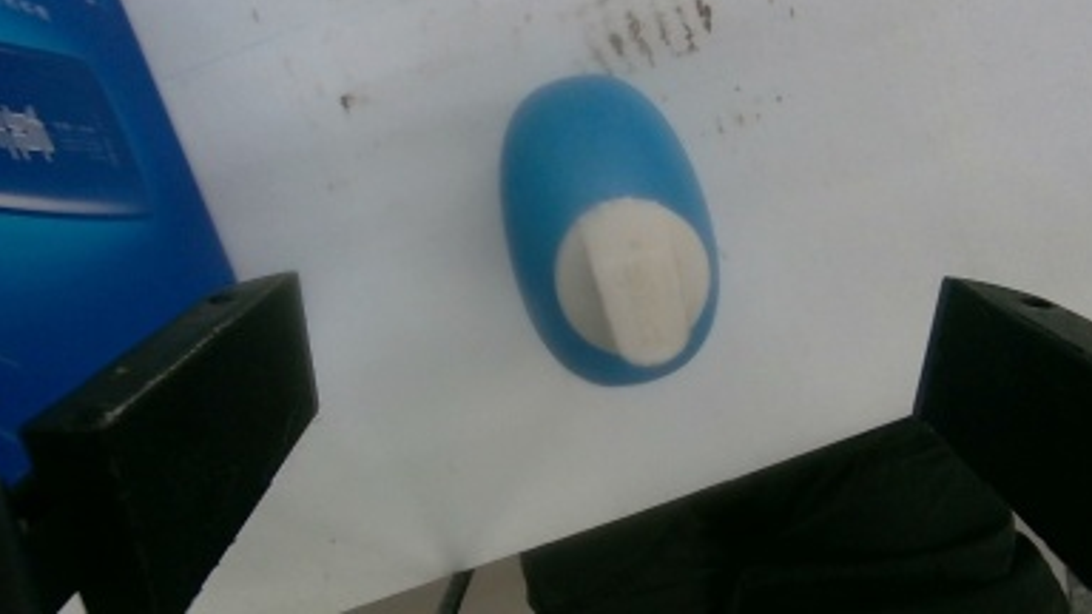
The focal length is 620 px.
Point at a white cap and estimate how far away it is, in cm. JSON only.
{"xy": [632, 265], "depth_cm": 12.2}
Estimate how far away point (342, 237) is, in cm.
31.3
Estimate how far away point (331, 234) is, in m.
0.31
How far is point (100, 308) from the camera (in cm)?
21.5
